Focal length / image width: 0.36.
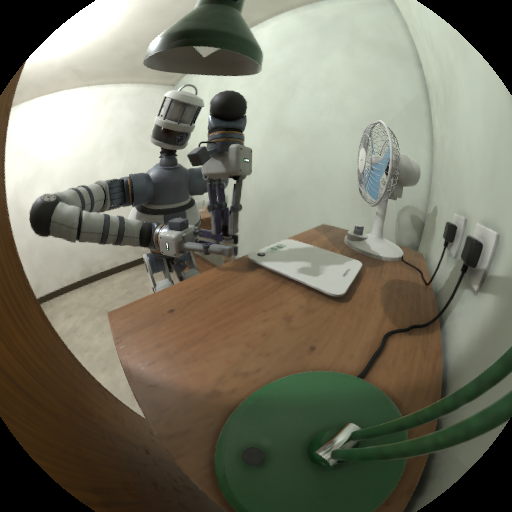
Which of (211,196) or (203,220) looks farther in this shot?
(203,220)

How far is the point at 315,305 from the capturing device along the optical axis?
270 millimetres

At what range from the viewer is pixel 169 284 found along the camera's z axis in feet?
2.488

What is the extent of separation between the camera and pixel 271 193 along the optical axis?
44.85 inches

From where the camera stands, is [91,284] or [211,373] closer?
[211,373]

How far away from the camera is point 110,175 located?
4.978 feet

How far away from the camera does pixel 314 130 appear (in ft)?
2.601

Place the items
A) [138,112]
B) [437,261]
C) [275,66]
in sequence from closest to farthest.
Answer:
[437,261] < [275,66] < [138,112]

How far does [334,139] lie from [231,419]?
3.478 ft

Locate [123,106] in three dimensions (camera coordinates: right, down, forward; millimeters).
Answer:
(-1605, -1811, 1240)

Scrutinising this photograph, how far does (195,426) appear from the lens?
0.105 metres

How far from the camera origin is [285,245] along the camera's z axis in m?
0.451

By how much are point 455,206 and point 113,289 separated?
255.4 cm

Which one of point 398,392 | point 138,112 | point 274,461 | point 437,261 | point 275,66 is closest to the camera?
point 274,461

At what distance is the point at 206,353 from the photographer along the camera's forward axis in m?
0.186

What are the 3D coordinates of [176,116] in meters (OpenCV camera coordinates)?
(-0.250, -0.439, 0.416)

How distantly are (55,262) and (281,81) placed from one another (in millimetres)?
2853

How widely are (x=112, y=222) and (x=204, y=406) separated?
1.245 feet

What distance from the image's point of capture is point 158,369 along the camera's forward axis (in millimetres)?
156

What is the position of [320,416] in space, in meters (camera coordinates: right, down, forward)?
(0.053, 0.132, 0.102)

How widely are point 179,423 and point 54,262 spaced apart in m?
2.583

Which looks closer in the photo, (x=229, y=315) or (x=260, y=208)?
(x=229, y=315)

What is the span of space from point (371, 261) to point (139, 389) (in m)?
0.531
